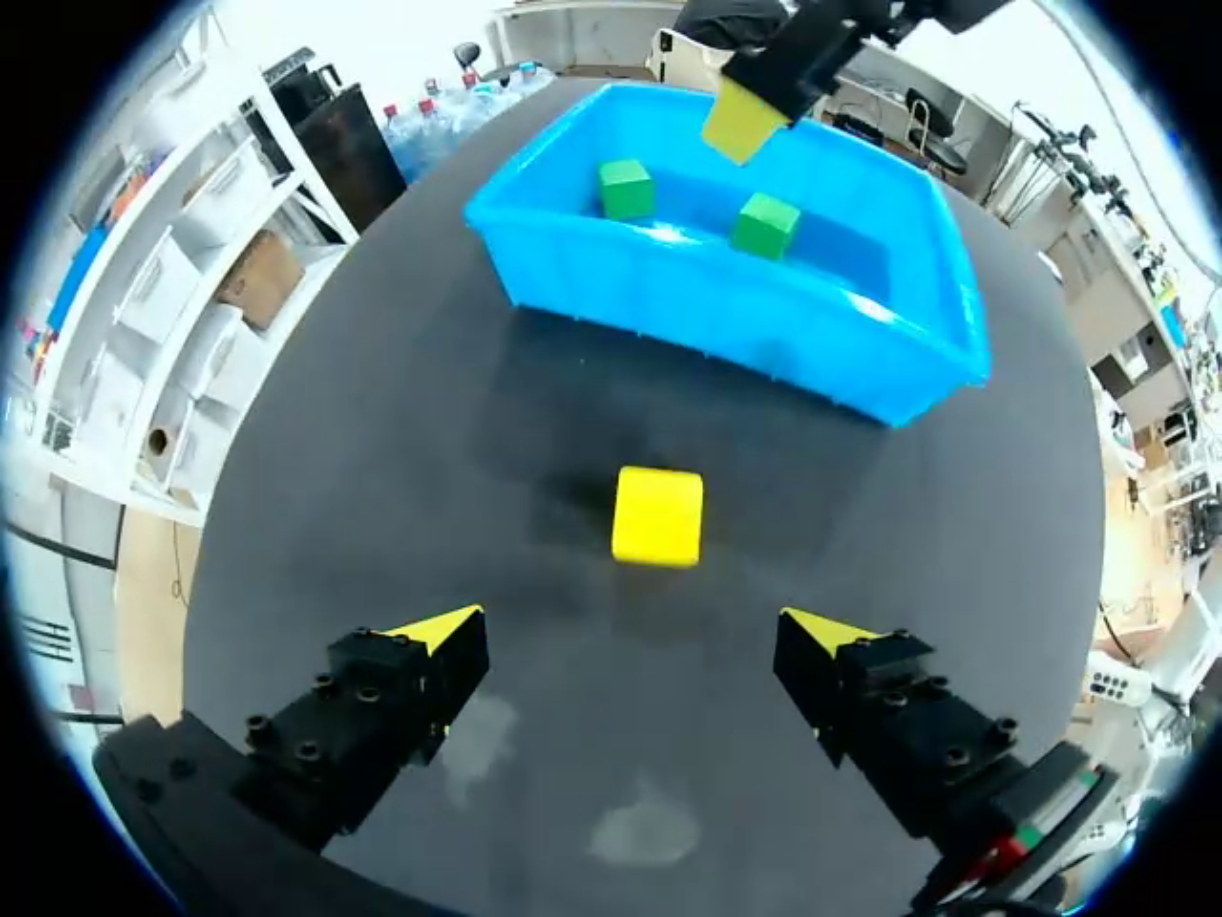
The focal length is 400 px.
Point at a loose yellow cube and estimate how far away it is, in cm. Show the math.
Pixel: (659, 516)
Endpoints: (654, 563), (662, 470)
Size in pixels = √((662 − 654)² + (563 − 470)²) = 93 px
True size ≈ 3.3 cm
Distance = focal length × true size / size in pixels = 400 × 3.3 / 93 = 14.2 cm
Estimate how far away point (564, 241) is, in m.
0.142
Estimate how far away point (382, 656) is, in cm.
6.3
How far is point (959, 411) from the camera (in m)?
0.187
